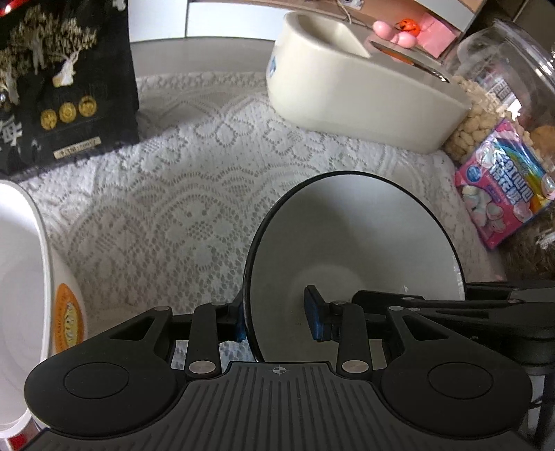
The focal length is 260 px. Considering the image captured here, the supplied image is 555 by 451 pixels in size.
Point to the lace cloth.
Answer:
(191,194)

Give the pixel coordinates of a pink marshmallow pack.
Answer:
(503,194)

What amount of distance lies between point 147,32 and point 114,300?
146.3cm

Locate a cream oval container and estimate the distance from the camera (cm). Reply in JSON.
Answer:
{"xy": [354, 97], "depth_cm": 21.8}

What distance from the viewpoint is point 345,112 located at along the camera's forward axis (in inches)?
9.39

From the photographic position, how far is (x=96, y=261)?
0.157 meters

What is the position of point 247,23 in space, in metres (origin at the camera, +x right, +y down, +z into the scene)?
(-0.166, -1.098, 1.054)

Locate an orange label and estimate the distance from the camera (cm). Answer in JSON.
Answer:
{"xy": [70, 319], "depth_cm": 10.1}

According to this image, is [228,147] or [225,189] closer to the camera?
[225,189]

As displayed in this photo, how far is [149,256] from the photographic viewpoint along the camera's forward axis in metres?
0.171

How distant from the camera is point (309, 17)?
0.715 ft

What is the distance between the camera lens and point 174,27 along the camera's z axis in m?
0.967

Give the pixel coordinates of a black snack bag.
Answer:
(62, 80)

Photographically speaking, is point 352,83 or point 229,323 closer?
point 229,323

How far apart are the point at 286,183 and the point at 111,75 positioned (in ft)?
0.584

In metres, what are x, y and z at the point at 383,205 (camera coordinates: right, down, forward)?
(0.071, -0.016, 0.165)

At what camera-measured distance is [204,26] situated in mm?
1014

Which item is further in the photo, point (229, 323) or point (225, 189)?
point (225, 189)

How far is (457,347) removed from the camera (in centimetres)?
5.9

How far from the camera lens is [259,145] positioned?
0.240m

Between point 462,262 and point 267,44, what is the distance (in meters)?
1.455

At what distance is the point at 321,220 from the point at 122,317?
0.152 meters
